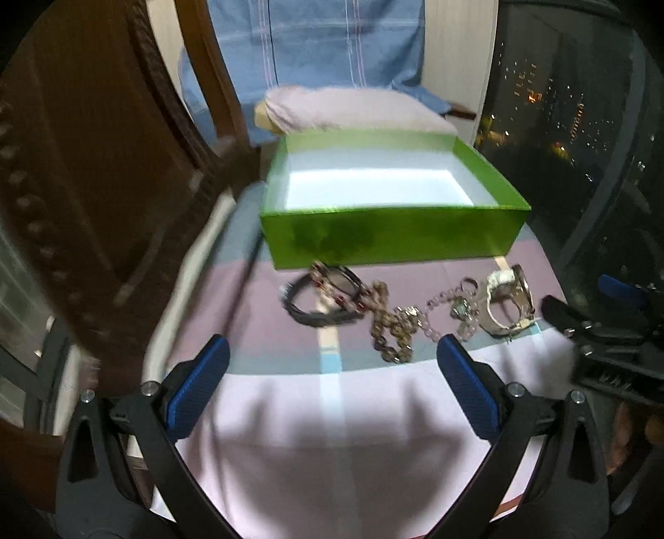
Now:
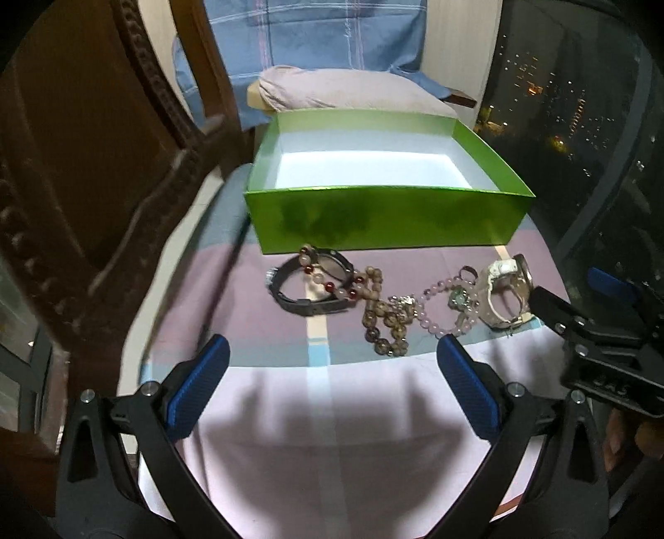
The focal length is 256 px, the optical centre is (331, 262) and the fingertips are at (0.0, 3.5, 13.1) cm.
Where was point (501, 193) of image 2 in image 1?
[499, 208]
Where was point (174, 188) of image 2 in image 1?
[193, 209]
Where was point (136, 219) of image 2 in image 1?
[160, 239]
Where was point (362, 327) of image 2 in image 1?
[370, 336]
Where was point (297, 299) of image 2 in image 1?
[309, 311]
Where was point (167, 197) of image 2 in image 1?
[185, 217]
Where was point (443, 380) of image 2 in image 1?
[444, 382]
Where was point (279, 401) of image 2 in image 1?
[292, 407]
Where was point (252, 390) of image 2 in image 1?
[266, 396]
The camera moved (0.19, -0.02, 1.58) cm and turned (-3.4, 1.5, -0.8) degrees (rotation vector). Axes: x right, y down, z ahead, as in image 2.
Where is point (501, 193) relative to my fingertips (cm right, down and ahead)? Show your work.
Same point in image 1: (499, 208)
Lens distortion: too large to triangulate
Depth ≈ 18.7 cm
Right of the camera ≈ 15.3 cm
Down from the camera ≈ -6.2 cm
Offset = (right, down, depth) - fingertips = (15.3, -6.2, 18.7) - (0.0, 3.5, 13.1) = (15.3, -9.7, 5.6) cm
Would closing now pinch that exact spot? no
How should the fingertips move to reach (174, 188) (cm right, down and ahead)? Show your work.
Same point in image 1: (193, 209)
Lens distortion: too large to triangulate
Depth ≈ 16.7 cm
Right of the camera ≈ -12.4 cm
Down from the camera ≈ -5.9 cm
Offset = (right, down, depth) - fingertips = (-12.4, -5.9, 16.7) - (0.0, 3.5, 13.1) = (-12.4, -9.4, 3.6) cm
Would closing now pinch that exact spot? no
